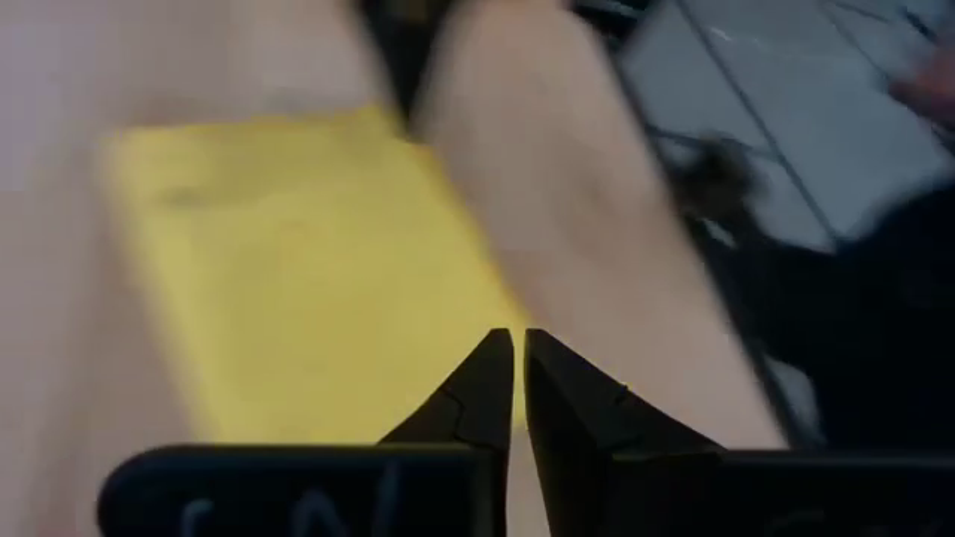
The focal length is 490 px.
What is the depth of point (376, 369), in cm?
21.6
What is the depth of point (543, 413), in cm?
8.6
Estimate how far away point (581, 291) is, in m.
0.28
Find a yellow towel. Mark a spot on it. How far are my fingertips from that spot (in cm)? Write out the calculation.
Where the fingertips would meet: at (526, 357), depth: about 11.0 cm
Yellow towel: at (326, 291), depth: about 22.8 cm
Ahead = object depth - fingertip depth = 22.8 - 11.0 = 11.8 cm
Right of the fingertips: about -8.4 cm
Down from the fingertips: about -1.0 cm
Total distance = sqrt(ahead^2 + right^2 + down^2) = sqrt(11.8^2 + (-8.4)^2 + (-1.0)^2) = 14.5 cm
